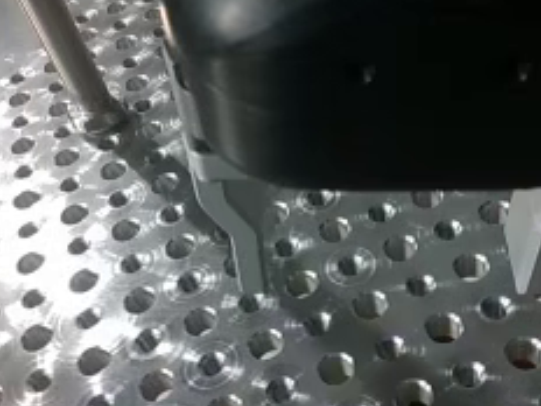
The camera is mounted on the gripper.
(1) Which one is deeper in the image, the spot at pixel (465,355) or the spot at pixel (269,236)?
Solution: The spot at pixel (269,236)
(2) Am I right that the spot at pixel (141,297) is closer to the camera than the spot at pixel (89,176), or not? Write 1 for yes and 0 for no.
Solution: 1
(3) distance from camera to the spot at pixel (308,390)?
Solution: 6.5 inches
